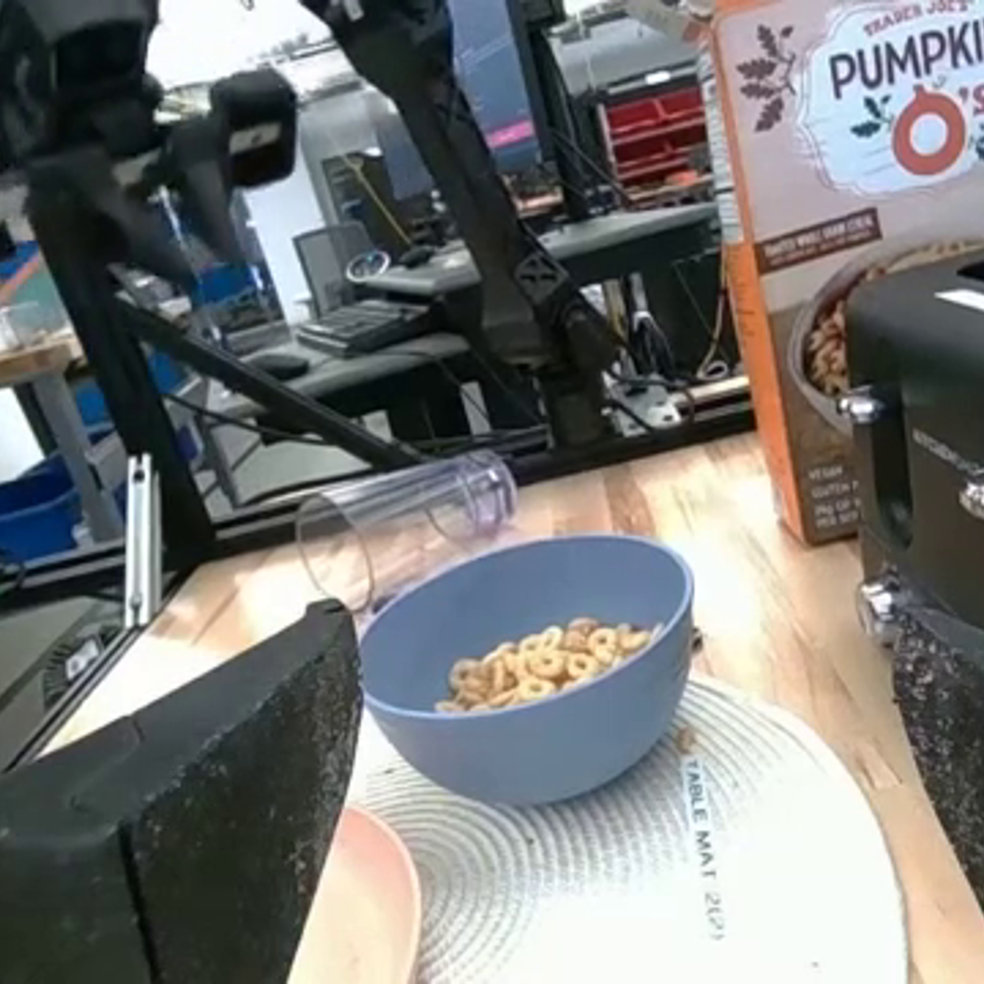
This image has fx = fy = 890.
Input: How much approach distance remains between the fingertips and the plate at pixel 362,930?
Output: 0.146 m
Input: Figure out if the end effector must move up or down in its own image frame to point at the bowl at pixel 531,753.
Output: down
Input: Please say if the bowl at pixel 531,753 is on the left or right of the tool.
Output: left
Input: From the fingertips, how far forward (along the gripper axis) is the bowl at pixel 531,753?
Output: 0.170 m
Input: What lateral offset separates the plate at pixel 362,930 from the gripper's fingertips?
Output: left by 0.077 m
